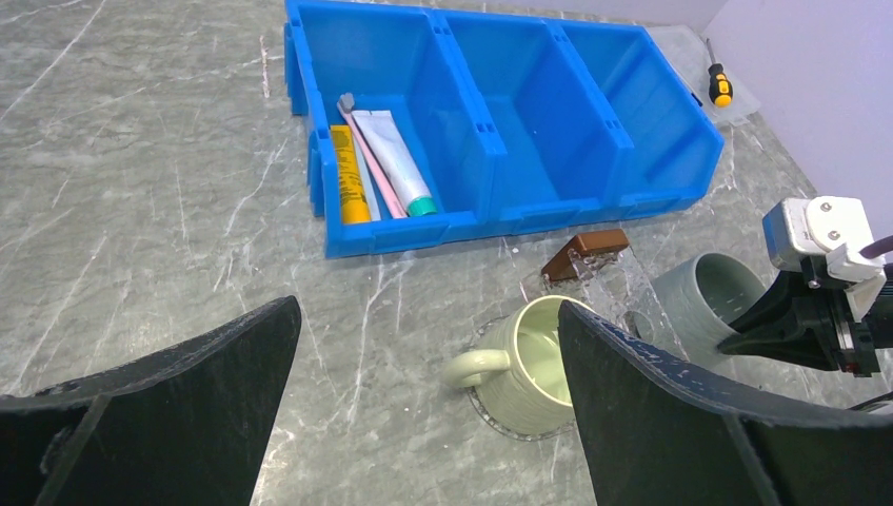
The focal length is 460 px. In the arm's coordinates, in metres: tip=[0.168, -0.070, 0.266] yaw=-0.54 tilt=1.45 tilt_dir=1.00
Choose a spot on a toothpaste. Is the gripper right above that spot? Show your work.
Toothpaste: pixel (395, 158)
Going straight down, the gripper lands at: (341, 443)
Offset right in the picture ~ 0.015 m
Offset up in the picture ~ 0.276 m
Picture right, in the arm's axes = (cos(yaw), sin(yaw)) = (cos(-0.54), sin(-0.54)) = (0.858, -0.514)
Picture up, in the arm's axes = (-sin(yaw), cos(yaw)) = (0.514, 0.858)
Move = offset right * picture right + offset up * picture up = 0.015 * (0.858, -0.514) + 0.276 * (0.514, 0.858) = (0.155, 0.229) m
Goal = tip + move = (0.168, -0.070) + (0.155, 0.229) = (0.323, 0.159) m
Distance to move = sqrt(0.155**2 + 0.229**2) = 0.277 m
Lined up (within 0.02 m)? 0.277 >= 0.02, so no
